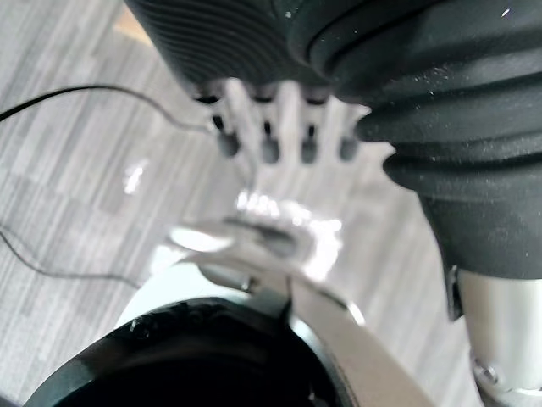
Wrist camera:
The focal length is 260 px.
Query: which is deeper the point at <505, 258> or the point at <79, 52>
Result: Farther: the point at <79, 52>
Query: how far away is the point at <428, 348> from the camera in this shot
Report lengths in cm.
Result: I'd say 59.3 cm.
Query: From where the camera is, is the point at <465, 300> the more distant one compared to the point at <107, 213>? Yes or no?
Result: No.
Query: For this image, is the camera closer to the point at <165, 165> or not, when compared with the point at <473, 60>? Yes or no?
Result: No.
